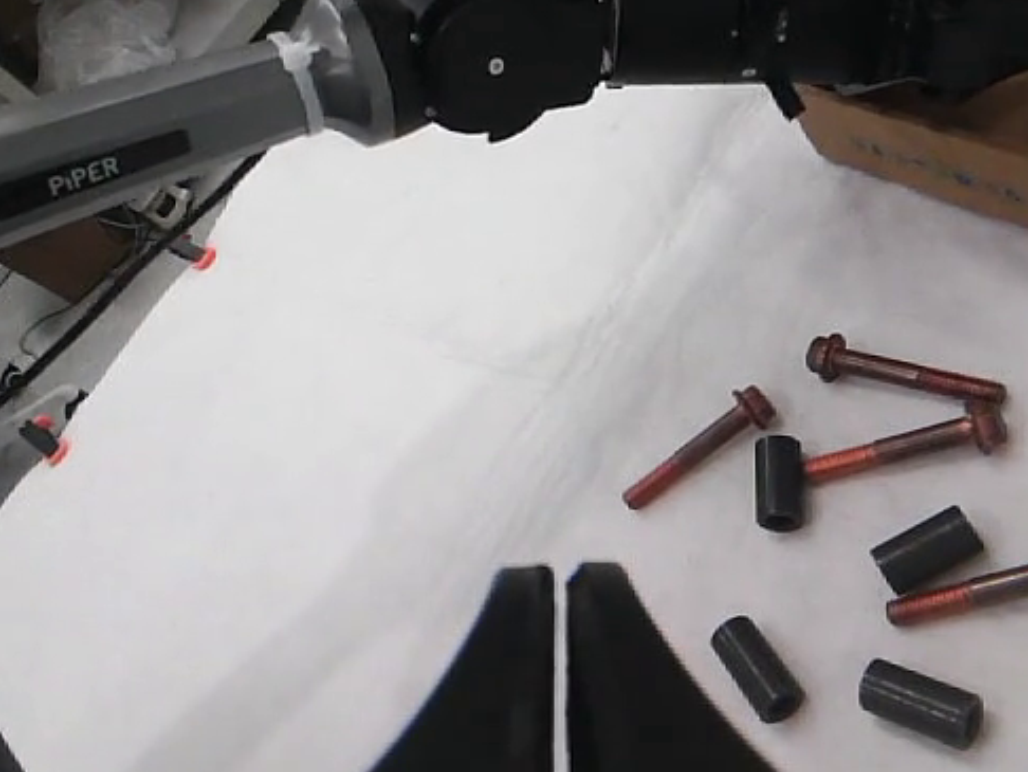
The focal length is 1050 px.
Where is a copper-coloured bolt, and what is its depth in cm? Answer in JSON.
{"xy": [830, 358], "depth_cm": 40.8}
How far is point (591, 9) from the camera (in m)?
0.352
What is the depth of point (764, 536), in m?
0.399
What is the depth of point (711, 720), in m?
0.085
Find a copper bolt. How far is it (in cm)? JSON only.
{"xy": [751, 411], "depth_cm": 41.5}
